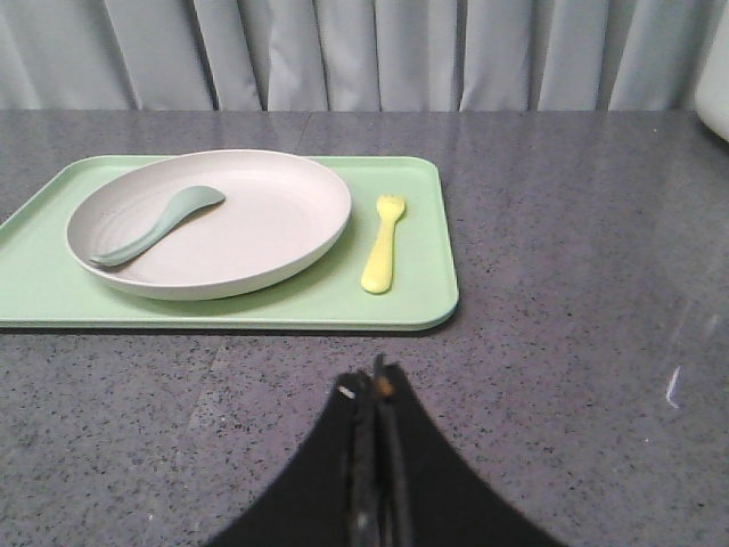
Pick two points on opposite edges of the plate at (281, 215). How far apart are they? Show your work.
Actual span ≈ 21.6 cm
Opposite edges: (70, 248), (350, 201)
Apparent span = √((350 - 70)² + (248 - 201)²) = 284 px
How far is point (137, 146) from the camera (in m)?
0.653
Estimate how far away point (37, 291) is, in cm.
41.9
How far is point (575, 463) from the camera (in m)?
0.290
